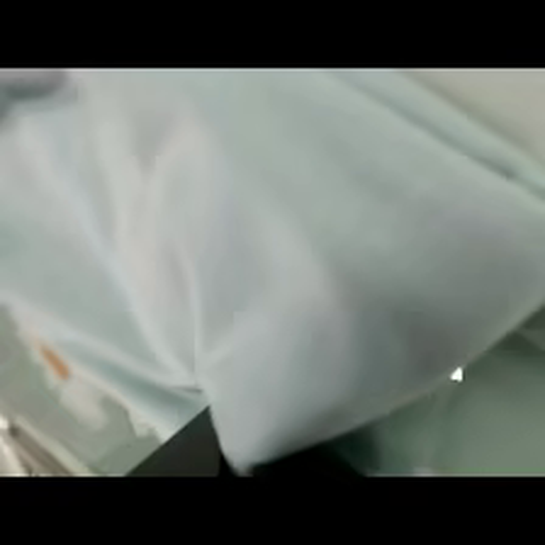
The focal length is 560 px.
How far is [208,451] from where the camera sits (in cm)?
14.6
